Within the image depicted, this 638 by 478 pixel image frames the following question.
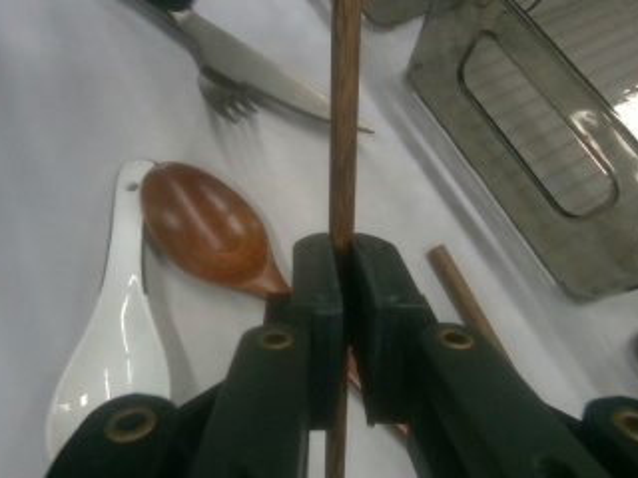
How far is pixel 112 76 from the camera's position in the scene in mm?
222

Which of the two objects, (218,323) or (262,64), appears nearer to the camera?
(218,323)

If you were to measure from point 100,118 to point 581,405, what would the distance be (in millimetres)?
259

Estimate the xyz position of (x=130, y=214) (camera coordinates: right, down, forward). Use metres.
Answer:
(-0.081, -0.011, 0.184)

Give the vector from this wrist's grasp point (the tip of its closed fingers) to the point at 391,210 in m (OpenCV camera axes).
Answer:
(0.030, -0.020, 0.099)

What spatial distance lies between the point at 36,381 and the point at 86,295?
3.8cm

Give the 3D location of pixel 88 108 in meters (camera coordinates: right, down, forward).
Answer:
(-0.117, -0.066, 0.214)

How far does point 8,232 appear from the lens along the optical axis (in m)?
0.189

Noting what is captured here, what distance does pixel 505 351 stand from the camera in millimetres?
193

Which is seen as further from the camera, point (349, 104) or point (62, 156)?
point (62, 156)

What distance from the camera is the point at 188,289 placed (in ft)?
0.617

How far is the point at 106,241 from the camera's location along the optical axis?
192 millimetres

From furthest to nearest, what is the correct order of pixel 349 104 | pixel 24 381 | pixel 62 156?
pixel 62 156
pixel 24 381
pixel 349 104

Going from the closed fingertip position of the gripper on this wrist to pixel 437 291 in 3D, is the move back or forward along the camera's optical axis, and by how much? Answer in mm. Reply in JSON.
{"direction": "forward", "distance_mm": 87}

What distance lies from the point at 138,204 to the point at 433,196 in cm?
13.8

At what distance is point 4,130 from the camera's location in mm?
206

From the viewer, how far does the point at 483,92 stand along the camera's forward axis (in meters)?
0.192

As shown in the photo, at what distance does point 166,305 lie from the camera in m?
0.185

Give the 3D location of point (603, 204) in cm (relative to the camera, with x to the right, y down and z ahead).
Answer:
(10.5, -1.3, 16.3)

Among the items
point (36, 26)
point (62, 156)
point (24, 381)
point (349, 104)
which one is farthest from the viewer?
point (36, 26)

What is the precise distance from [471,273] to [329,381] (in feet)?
0.506

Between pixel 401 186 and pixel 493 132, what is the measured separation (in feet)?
0.155

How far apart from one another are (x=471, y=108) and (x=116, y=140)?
17.1 centimetres

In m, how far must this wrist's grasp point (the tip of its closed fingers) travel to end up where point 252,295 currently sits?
0.086

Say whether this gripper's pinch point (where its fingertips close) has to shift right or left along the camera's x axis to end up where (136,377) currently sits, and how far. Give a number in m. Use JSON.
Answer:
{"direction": "left", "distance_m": 0.075}

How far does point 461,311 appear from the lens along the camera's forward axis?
197 mm

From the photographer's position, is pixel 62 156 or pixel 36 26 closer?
pixel 62 156
